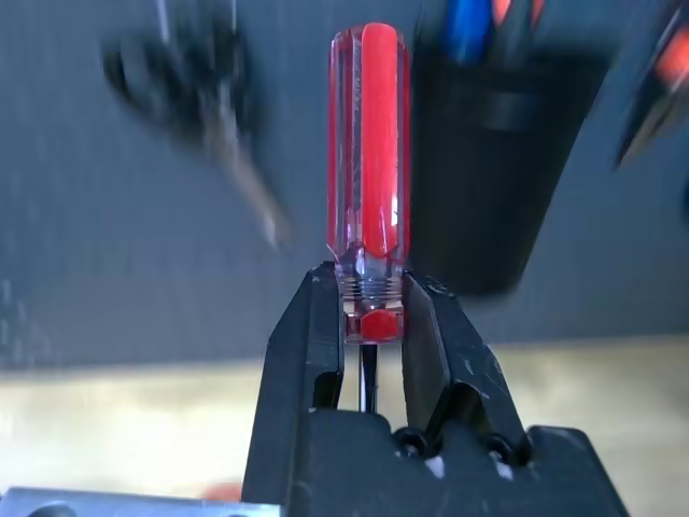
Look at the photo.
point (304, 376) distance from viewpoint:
7.6 cm
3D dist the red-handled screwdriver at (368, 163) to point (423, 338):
5.0 cm
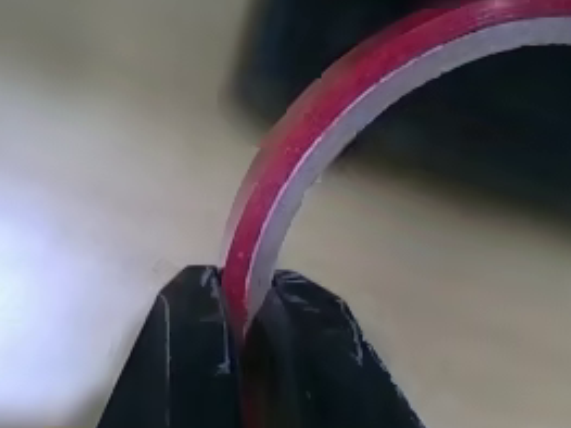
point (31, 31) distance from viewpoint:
28.4 cm
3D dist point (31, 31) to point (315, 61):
9.6 cm
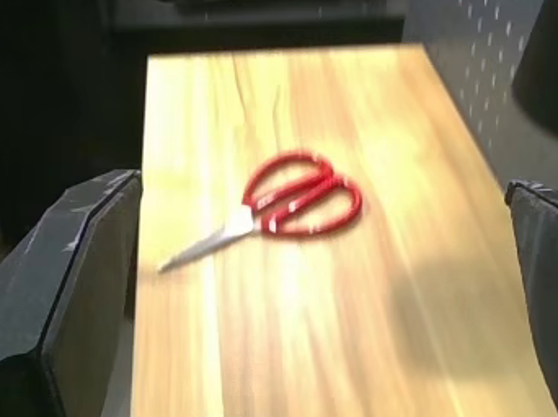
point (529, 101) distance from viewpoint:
25.8 cm
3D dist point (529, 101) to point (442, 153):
30.9 cm
